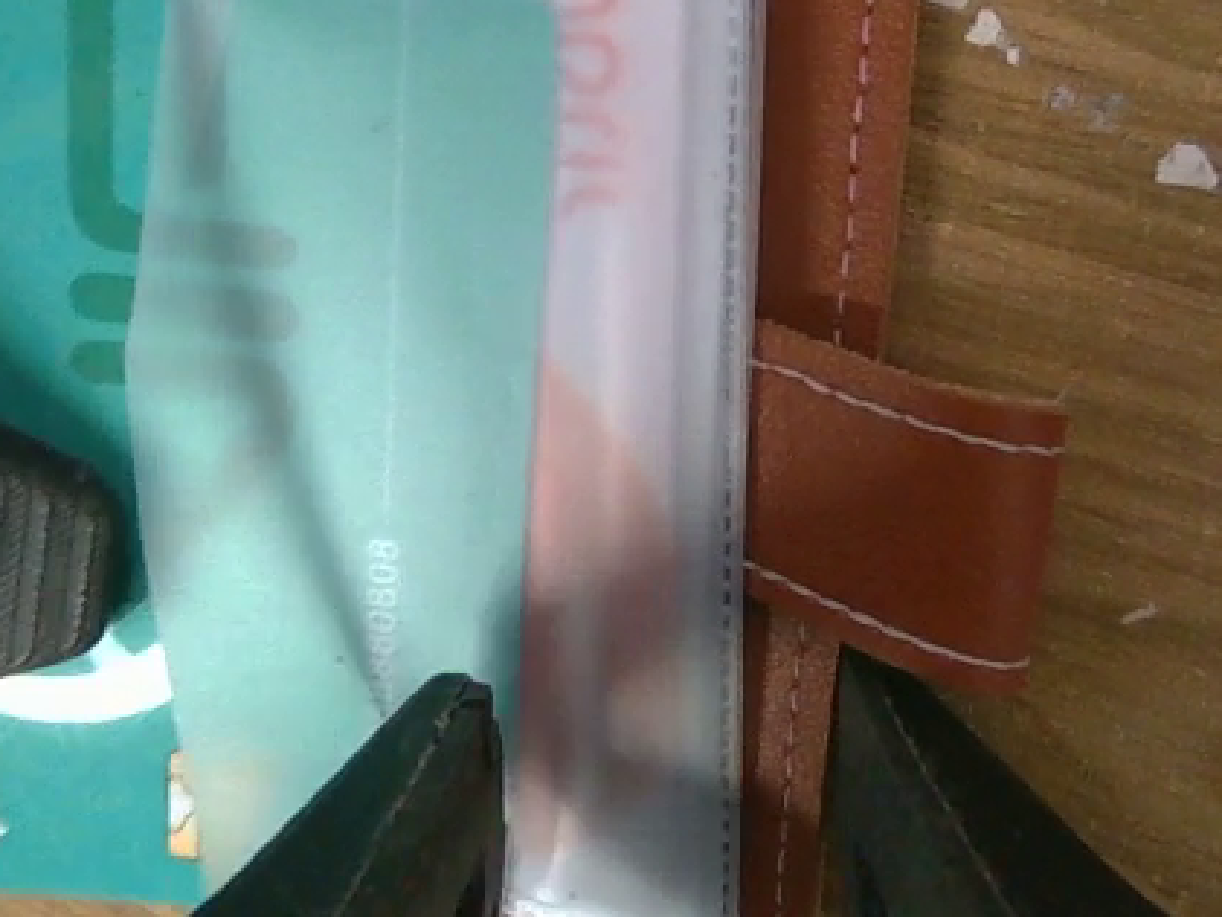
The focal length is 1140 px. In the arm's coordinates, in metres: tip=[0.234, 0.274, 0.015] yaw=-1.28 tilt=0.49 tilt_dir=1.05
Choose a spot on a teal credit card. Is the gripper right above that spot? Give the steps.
Teal credit card: pixel (320, 311)
Spot straight below the gripper: (669, 737)
Error right in the picture ~ -0.027 m
Error up in the picture ~ 0.036 m
Picture right, in the arm's axes = (cos(yaw), sin(yaw)) = (cos(-1.28), sin(-1.28)) = (0.287, -0.958)
Picture up, in the arm's axes = (-sin(yaw), cos(yaw)) = (0.958, 0.287)
Move = error right * picture right + error up * picture up = -0.027 * (0.287, -0.958) + 0.036 * (0.958, 0.287) = (0.027, 0.036) m
Goal = tip + move = (0.234, 0.274) + (0.027, 0.036) = (0.261, 0.310) m
Distance to move = sqrt(0.027**2 + 0.036**2) = 0.045 m
Lined up (within 0.02 m)? 0.045 >= 0.02, so no
